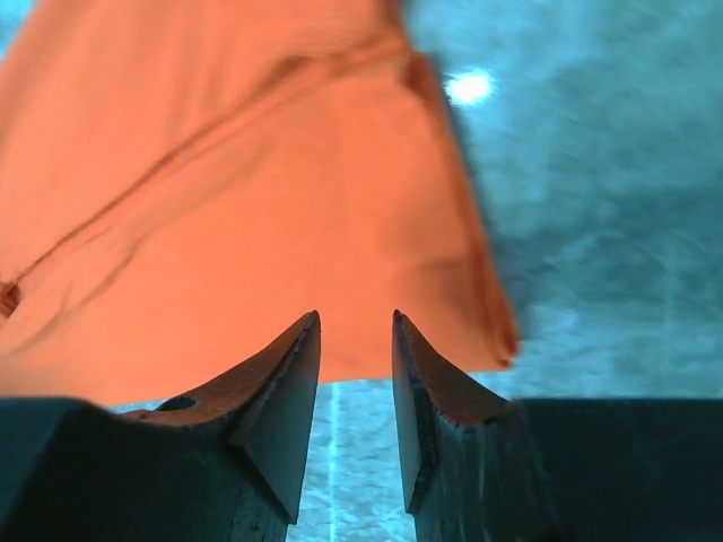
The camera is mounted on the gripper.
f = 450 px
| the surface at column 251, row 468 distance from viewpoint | 0.071 m |
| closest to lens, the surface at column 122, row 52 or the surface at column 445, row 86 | The surface at column 445, row 86 |
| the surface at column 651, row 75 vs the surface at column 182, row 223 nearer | The surface at column 651, row 75 |
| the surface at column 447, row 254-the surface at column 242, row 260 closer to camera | The surface at column 447, row 254 |
